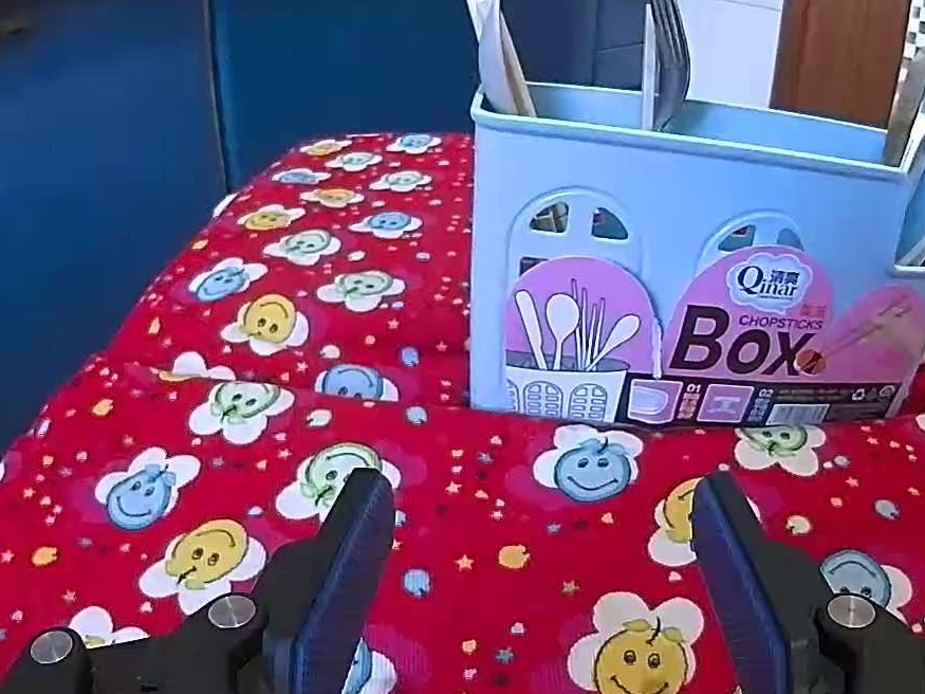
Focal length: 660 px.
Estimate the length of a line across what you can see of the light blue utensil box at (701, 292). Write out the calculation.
True size ~ 12.6 cm
Opposite edges: (684, 425), (727, 105)
Size in pixels = sqrt((727 - 684)**2 + (425 - 105)**2) = 323 px
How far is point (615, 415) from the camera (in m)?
0.241
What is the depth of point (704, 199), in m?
0.197
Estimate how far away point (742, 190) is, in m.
0.194
